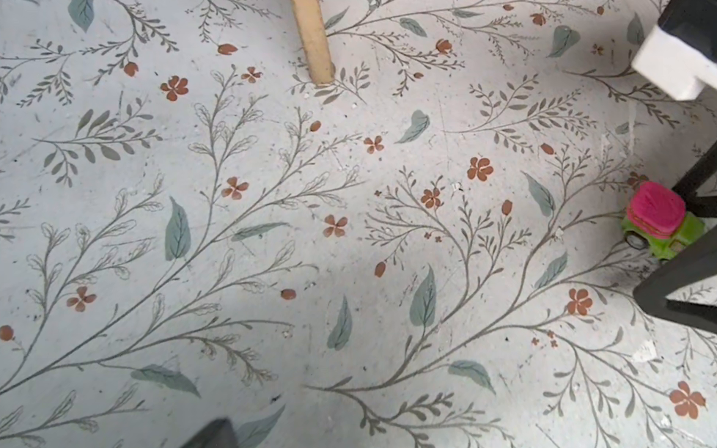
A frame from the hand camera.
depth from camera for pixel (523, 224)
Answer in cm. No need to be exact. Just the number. 29
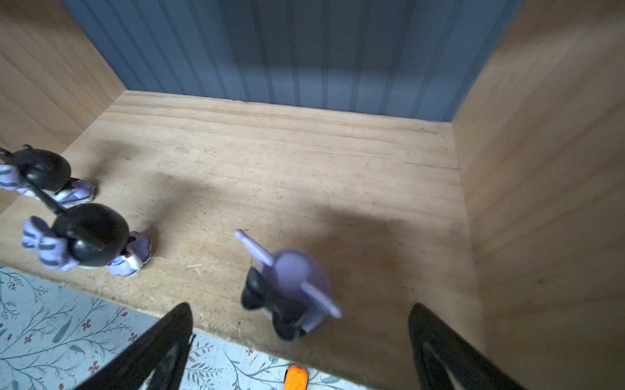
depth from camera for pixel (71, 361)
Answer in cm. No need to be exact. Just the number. 31
